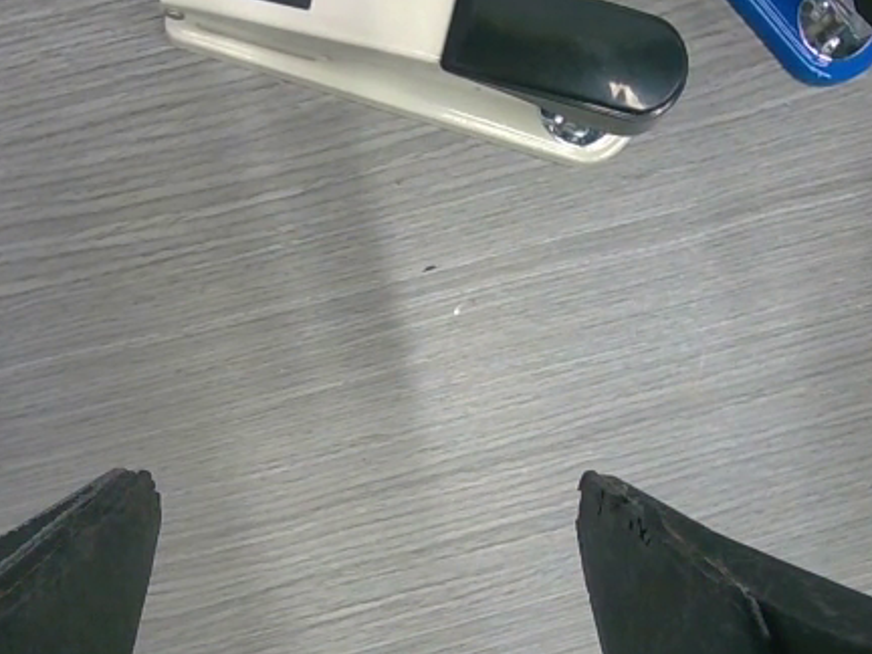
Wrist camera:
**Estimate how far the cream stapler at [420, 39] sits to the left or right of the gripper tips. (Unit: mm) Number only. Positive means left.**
-15

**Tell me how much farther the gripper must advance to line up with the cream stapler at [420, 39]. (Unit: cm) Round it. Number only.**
12

